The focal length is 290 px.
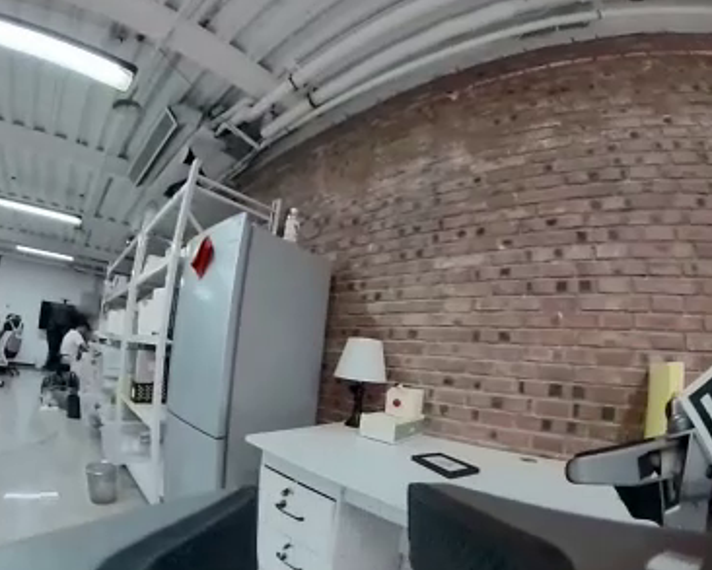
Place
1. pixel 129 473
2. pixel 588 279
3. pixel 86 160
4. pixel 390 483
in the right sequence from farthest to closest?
pixel 86 160 → pixel 129 473 → pixel 588 279 → pixel 390 483

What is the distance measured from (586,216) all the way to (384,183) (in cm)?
90.8

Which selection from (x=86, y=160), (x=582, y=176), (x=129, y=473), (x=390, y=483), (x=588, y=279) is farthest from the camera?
(x=86, y=160)

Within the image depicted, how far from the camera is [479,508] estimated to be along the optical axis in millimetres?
61

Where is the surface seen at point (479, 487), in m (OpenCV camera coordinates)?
(0.292, 0.443, 0.543)

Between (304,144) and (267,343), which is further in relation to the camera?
(304,144)

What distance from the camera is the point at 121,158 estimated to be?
2456 millimetres

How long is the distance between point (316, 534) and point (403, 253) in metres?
1.113

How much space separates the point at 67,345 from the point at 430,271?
4.809m

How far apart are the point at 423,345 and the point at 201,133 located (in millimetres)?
2067

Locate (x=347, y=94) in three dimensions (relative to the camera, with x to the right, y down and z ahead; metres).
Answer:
(-0.034, -1.065, 1.564)

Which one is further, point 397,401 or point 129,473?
point 129,473

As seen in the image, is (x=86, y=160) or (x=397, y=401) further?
(x=86, y=160)

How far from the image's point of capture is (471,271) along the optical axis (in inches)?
44.22

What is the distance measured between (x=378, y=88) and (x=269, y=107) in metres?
0.643

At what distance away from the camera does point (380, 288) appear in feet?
4.408

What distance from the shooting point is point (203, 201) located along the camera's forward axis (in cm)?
157.2

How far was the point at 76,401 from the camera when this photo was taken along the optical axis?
7.270 feet

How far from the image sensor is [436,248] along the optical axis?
1.236 meters

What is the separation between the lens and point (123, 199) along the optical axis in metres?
3.061

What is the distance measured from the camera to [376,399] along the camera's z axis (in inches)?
47.17

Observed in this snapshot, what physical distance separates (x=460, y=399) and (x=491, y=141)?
1.085 m

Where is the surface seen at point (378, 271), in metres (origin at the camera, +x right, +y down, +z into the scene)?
(0.103, -0.064, 1.379)
